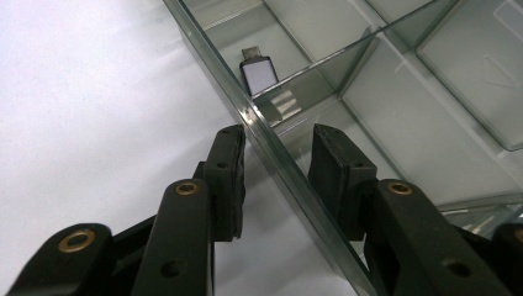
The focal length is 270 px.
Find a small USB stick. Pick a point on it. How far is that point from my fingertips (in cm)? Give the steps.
Where the fingertips would meet: at (285, 152), depth ≈ 11.2 cm
Small USB stick: at (257, 67), depth ≈ 11.7 cm
Ahead = object depth − fingertip depth = 11.7 − 11.2 = 0.5 cm
Right of the fingertips ≈ -1.2 cm
Down from the fingertips ≈ -3.7 cm
Distance = √(ahead² + right² + down²) = √(0.5² + (-1.2)² + (-3.7)²) = 3.9 cm
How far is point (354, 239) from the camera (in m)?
0.073
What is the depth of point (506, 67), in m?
0.102
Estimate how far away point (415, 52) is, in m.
0.132
